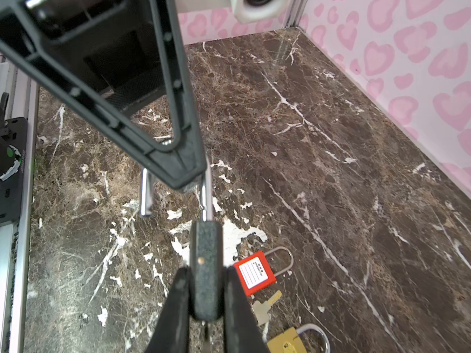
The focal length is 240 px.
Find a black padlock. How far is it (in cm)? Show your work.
Location: (207, 244)
Edges: (191, 271), (222, 271)
Apparent size = 222 - 191 = 31 px
Actual size ~ 1.1 cm
Distance from the camera = focal length * actual size / apparent size = 240 * 1.1 / 31 = 8.5 cm
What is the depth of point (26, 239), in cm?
33.7
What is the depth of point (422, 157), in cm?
45.7
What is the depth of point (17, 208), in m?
0.352
